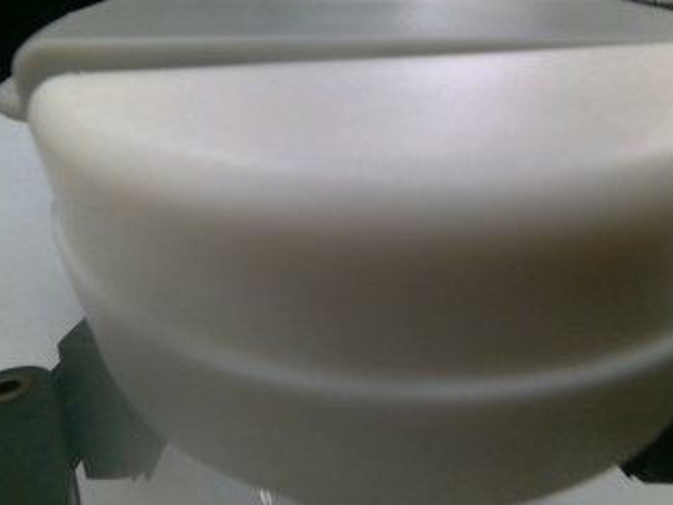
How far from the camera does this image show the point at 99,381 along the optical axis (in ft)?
0.225

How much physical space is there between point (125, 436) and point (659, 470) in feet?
0.278

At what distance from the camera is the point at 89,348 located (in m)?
0.070

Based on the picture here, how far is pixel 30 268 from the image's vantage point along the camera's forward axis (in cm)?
20.4

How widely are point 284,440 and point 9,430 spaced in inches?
1.30

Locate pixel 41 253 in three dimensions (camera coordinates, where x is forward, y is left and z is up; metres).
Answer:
(0.213, 0.141, 0.000)

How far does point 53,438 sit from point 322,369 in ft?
0.108

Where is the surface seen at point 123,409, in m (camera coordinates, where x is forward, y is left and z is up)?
(0.069, 0.033, -0.024)

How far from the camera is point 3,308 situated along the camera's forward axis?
0.183m

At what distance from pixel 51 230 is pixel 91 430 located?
0.198 m

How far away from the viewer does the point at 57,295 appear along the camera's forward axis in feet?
0.624

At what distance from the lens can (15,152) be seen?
0.990 ft

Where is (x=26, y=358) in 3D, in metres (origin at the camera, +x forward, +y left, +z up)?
(0.163, 0.113, -0.039)

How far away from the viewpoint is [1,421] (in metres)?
0.054

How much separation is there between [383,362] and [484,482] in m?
0.022

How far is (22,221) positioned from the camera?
0.234 m

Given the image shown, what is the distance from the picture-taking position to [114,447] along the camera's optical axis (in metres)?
0.069
